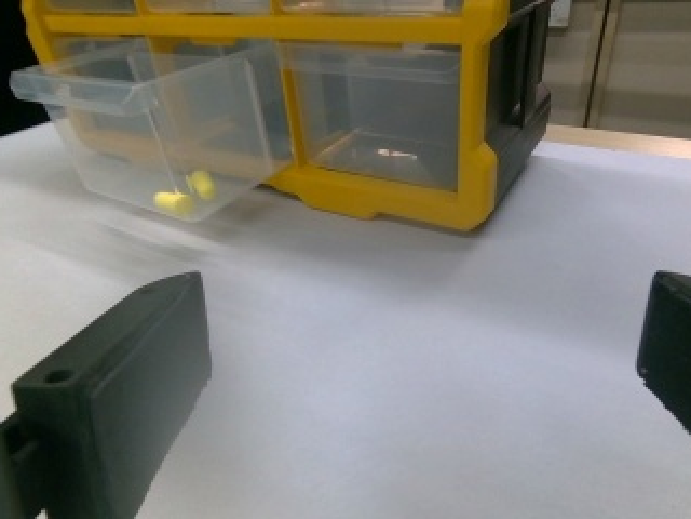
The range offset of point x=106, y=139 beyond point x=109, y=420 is 0.215m.
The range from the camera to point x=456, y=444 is 0.165m.
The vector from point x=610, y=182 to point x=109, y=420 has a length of 0.335m.
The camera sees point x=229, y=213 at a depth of 0.332m.
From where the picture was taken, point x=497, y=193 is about 0.273m away.
